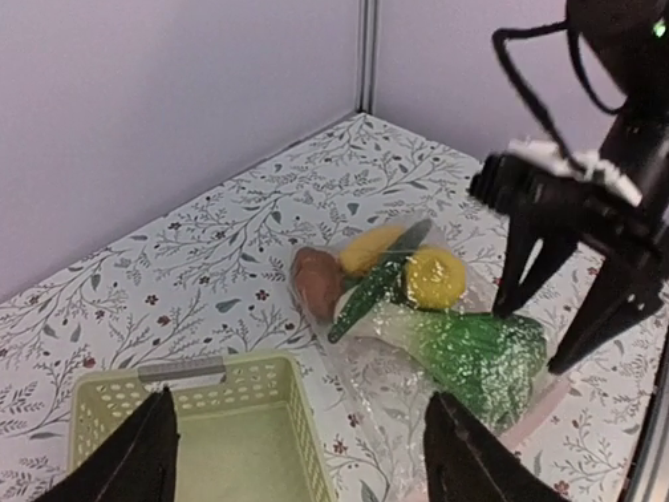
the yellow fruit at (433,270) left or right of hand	right
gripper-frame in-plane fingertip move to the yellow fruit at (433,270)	right: 14.1 cm, then down: 19.3 cm
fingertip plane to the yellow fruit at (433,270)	31.6 cm
